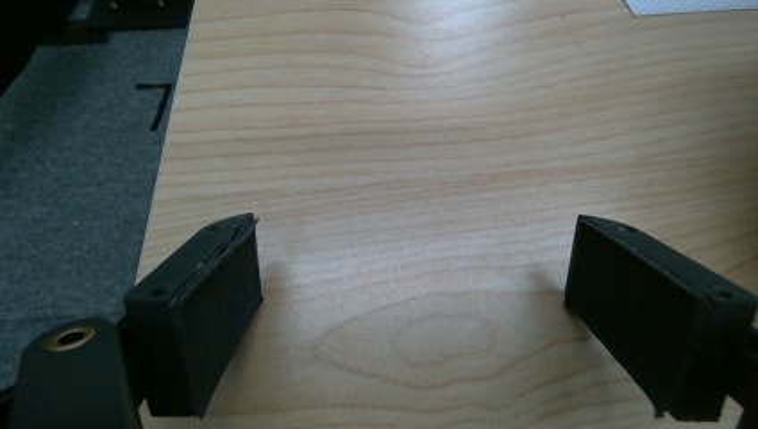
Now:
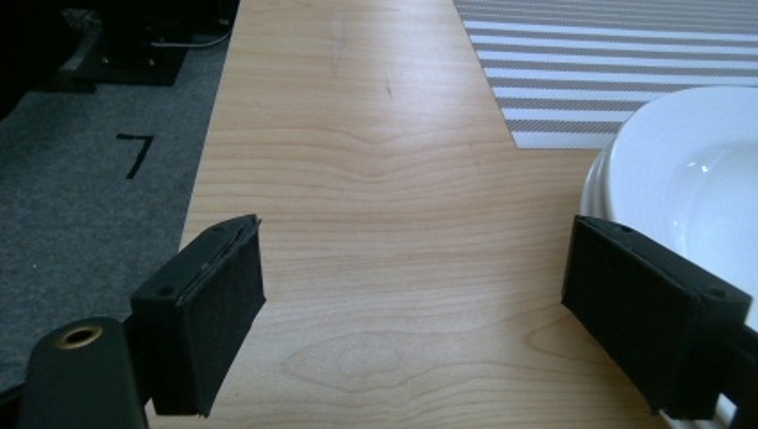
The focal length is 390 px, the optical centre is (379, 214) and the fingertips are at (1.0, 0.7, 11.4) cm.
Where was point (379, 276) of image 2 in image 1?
[449, 208]
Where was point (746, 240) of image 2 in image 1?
out of view
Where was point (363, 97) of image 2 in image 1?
out of view
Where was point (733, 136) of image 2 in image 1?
out of view
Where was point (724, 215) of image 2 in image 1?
out of view
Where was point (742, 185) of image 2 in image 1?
out of view
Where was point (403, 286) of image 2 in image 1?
[486, 222]
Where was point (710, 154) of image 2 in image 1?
out of view
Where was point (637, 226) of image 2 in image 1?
out of view
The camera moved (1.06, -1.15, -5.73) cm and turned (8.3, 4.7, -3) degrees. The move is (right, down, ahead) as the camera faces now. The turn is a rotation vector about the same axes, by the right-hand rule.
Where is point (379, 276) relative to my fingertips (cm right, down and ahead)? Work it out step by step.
Match in image 1: (449, 208)
Lens distortion: small
With the camera's turn undone = (449, 208) rotated by (-8.3, -4.7, 3) degrees = (416, 267)
Shift in x = 416 − 379 = 37 px
Pixels from centre = 416 − 379 = 37 px
Depth = (focal length × move right − pixels from centre × move ahead) ÷ shift = (390 × 1.06 − 37 × (-5.73)) ÷ 37 = (413.4 − (-212.01)) ÷ 37 = 625.41 ÷ 37 = 16.9 cm
Right of the camera = (x − centre x) × depth ÷ focal length = (379 − 379) × 16.9 ÷ 390 = 0.0 cm
Down from the camera = (y − centre y) × depth ÷ focal length = (276 − 214) × 16.9 ÷ 390 = 2.7 cm
From the fingertips = (right, down, depth) − fingertips = (0.0, 2.7, 16.9) − (1.0, 0.7, 11.4) = (-1.0, 2.0, 5.5) cm
Would closing now pinch that exact spot? no
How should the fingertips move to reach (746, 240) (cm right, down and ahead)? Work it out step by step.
Match in image 1: out of view, so can't triangulate
Estimated depth ≈ 17.4 cm
Right of the camera ≈ 16.6 cm
Down from the camera ≈ 1.2 cm
From the fingertips = (right, down, depth) − fingertips = (16.6, 1.2, 17.4) − (1.0, 0.7, 11.4) = (15.6, 0.5, 6.0) cm
Would closing now pinch that exact spot? no
